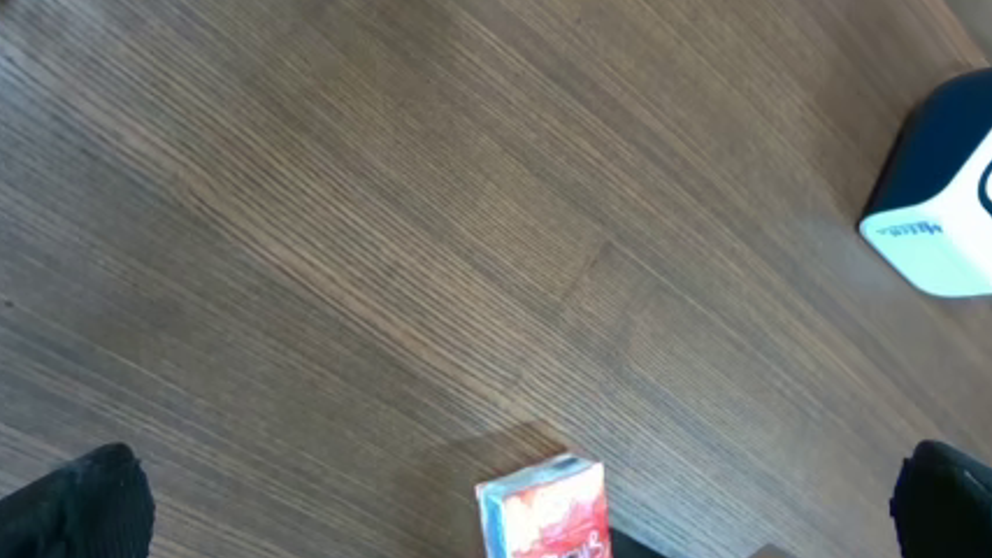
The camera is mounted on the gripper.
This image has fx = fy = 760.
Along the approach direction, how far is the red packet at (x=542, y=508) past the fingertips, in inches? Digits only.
6.1
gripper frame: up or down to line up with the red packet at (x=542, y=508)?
down
